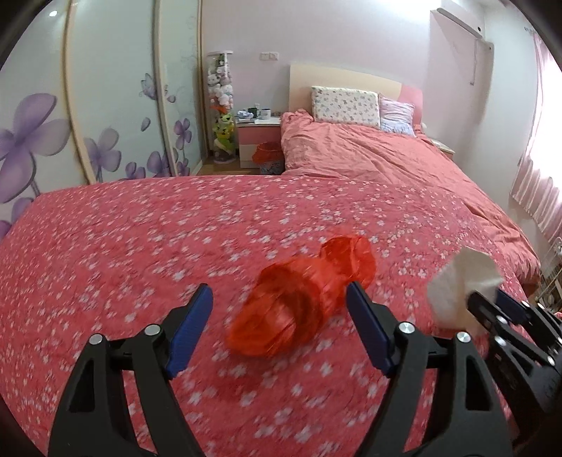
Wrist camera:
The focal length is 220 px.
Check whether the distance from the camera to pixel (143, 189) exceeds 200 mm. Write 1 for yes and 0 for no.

1

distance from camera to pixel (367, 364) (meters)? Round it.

0.15 m

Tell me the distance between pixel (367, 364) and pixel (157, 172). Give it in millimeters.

1591 mm

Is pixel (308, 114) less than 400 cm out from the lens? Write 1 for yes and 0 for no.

1

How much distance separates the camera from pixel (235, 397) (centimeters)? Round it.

13 cm

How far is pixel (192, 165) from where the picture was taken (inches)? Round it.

74 in

